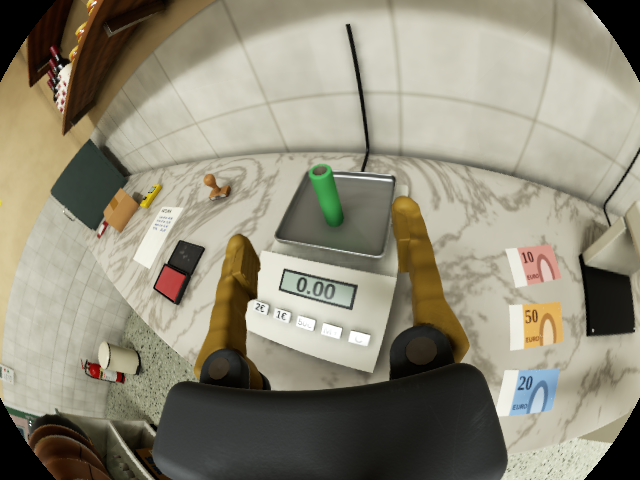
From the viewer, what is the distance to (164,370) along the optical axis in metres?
1.173

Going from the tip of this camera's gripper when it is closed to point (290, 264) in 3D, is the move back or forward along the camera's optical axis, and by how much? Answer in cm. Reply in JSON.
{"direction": "forward", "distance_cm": 16.5}

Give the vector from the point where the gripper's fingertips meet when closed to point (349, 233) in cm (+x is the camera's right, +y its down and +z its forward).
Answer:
(4.0, -0.5, 15.9)

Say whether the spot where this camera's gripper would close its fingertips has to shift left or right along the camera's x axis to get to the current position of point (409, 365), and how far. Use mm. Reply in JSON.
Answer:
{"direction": "right", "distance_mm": 23}

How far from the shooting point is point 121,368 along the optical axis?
1.023m

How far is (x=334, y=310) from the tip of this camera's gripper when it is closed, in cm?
16.1

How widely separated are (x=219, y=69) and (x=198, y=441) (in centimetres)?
60.5

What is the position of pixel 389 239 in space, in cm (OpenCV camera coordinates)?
(10.0, -0.1, 29.7)

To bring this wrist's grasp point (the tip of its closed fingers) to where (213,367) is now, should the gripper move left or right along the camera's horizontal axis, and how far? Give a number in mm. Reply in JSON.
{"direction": "left", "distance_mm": 37}

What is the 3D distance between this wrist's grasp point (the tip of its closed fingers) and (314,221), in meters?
0.186

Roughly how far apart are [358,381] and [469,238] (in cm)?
29.0

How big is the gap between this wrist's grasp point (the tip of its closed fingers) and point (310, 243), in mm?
167

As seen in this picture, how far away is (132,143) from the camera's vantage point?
2.342 ft

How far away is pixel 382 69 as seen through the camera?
296 mm

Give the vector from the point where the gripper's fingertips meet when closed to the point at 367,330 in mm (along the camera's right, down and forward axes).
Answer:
(58, 115, 109)

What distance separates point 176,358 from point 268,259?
5.330 ft

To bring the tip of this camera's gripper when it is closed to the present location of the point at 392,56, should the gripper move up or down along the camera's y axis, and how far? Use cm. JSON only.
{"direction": "up", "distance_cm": 32.0}

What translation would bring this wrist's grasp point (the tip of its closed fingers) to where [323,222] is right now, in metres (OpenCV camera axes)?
(0.005, -0.022, 0.180)

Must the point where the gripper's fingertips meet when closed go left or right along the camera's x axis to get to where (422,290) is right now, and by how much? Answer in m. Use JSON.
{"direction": "right", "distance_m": 0.036}

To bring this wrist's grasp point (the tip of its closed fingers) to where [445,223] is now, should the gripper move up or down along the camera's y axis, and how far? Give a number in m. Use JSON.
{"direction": "up", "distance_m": 0.025}
